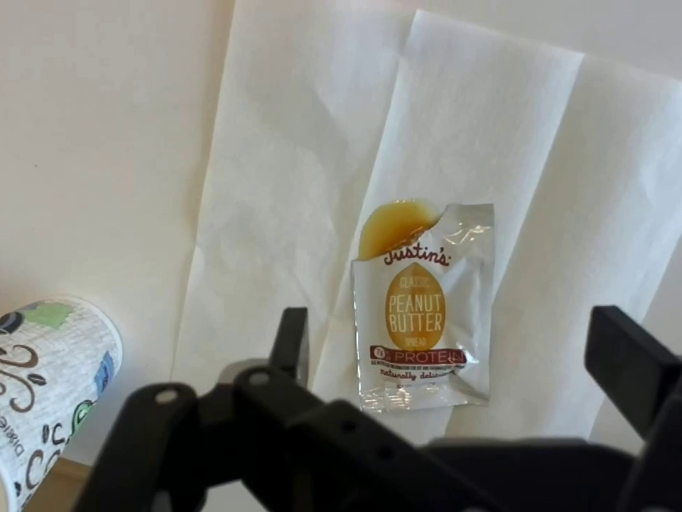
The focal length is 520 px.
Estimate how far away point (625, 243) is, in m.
0.258
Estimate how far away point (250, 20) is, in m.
0.237
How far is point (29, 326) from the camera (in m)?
0.247
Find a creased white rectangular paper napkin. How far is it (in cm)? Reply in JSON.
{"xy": [644, 134], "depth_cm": 24.2}
